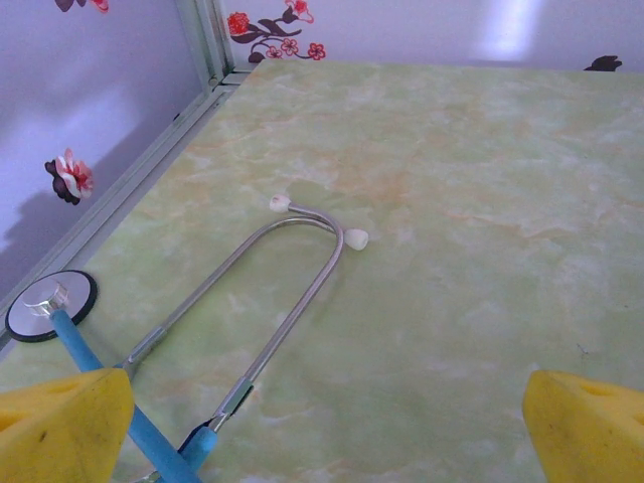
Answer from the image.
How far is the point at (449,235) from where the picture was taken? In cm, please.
22.9 cm

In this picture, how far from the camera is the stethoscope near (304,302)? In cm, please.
19.9 cm

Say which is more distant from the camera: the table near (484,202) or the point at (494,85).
The point at (494,85)

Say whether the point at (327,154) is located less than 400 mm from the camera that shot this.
Yes

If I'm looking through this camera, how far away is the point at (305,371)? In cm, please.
17.9 cm

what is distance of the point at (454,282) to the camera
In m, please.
0.207 m

